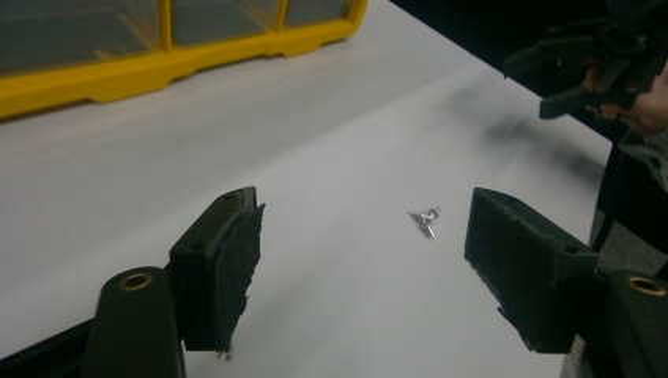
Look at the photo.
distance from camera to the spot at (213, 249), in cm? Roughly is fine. 7 cm
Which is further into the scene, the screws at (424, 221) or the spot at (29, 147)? The screws at (424, 221)
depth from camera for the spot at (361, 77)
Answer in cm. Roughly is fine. 40 cm
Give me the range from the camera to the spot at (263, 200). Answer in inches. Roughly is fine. 10 in
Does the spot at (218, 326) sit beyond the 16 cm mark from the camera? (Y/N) N
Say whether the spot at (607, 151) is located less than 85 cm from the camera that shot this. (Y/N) Y
